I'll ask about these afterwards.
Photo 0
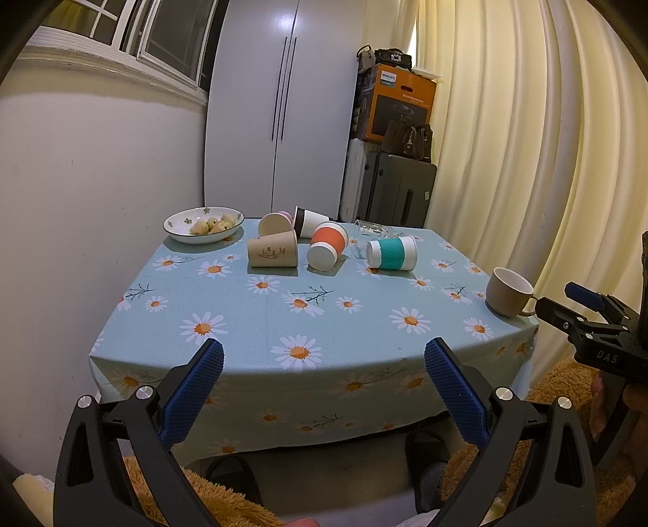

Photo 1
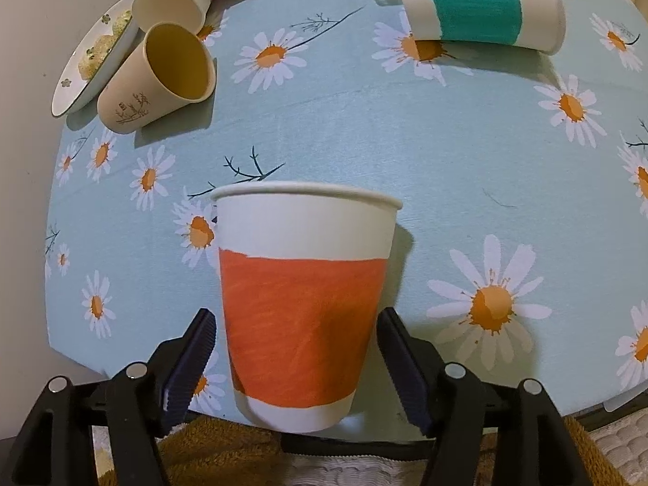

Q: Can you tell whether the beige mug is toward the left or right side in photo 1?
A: Left.
